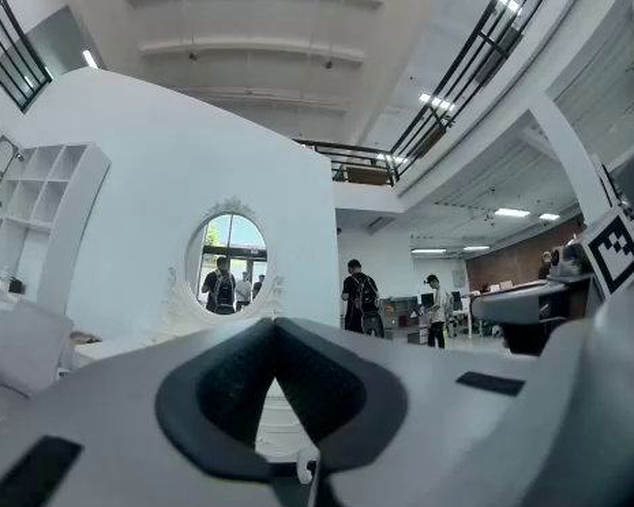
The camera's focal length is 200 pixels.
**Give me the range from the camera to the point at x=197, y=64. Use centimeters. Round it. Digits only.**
303

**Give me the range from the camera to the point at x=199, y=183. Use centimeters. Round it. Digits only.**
112

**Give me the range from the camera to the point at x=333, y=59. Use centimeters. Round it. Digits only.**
359

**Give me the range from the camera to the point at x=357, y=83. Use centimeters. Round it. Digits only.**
434

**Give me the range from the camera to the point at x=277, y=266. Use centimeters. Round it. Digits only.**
115

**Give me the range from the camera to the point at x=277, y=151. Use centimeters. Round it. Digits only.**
133

